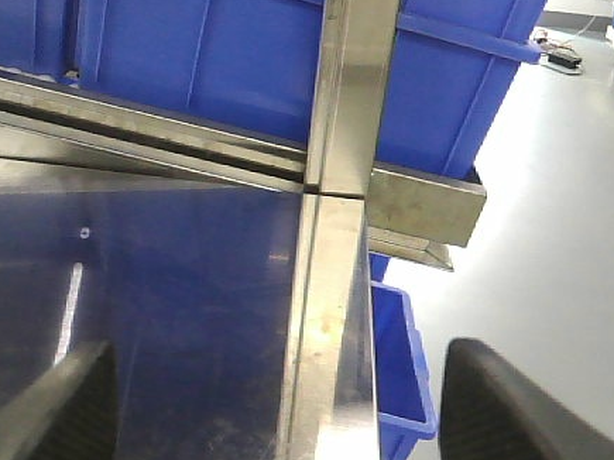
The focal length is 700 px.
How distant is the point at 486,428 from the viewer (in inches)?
4.00

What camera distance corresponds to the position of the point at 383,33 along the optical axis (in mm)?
610

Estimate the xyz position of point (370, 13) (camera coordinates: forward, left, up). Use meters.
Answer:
(0.603, -0.055, 0.187)

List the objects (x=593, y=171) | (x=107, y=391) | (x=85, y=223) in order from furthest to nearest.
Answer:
1. (x=593, y=171)
2. (x=85, y=223)
3. (x=107, y=391)

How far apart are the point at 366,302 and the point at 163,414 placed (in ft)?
0.607

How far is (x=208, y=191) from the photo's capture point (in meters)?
0.669

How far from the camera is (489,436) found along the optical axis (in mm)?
101

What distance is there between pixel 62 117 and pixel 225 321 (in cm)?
34.4

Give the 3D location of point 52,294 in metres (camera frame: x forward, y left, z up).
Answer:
(0.498, 0.183, -0.046)

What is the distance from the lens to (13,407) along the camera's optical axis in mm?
89

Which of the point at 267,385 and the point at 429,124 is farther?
the point at 429,124

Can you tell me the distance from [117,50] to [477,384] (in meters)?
0.693

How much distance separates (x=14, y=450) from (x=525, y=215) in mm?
2611

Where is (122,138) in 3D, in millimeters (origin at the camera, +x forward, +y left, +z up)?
(710, 190, 94)

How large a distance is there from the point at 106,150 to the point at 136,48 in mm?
120

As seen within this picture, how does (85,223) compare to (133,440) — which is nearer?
(133,440)

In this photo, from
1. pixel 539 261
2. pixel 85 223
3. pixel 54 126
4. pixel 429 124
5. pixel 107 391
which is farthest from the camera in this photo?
pixel 539 261

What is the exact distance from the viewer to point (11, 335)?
0.456 m

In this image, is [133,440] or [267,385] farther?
[267,385]

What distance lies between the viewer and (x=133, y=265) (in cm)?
54.3

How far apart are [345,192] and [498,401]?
1.953 ft

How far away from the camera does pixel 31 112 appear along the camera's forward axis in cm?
70.9

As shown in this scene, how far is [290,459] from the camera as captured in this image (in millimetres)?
389
